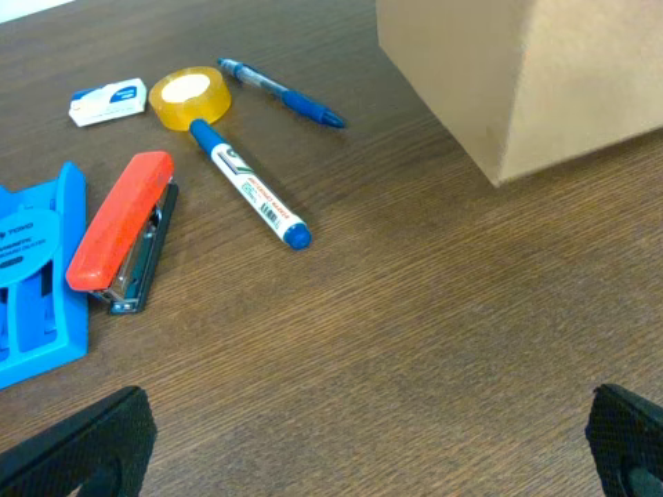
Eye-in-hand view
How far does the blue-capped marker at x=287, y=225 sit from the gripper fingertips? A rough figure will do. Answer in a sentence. The blue-capped marker at x=287, y=225 lies roughly 17 centimeters from the fingertips.
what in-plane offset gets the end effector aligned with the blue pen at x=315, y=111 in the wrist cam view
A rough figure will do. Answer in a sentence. The planar move that aligns the end effector with the blue pen at x=315, y=111 is 4 centimeters to the left and 2 centimeters up.
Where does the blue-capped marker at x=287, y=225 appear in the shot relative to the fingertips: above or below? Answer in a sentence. The blue-capped marker at x=287, y=225 appears above the fingertips in the shot.
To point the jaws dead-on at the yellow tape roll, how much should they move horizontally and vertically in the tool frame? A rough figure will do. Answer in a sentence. The planar move that aligns the end effector with the yellow tape roll is 13 centimeters to the left and 3 centimeters up.
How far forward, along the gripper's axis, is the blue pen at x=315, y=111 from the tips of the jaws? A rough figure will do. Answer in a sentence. The approach-axis offset between the TCP and the blue pen at x=315, y=111 is 25 centimeters.
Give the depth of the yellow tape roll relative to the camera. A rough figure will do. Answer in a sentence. Relative to the camera, the yellow tape roll sits at a depth of 32 centimeters.
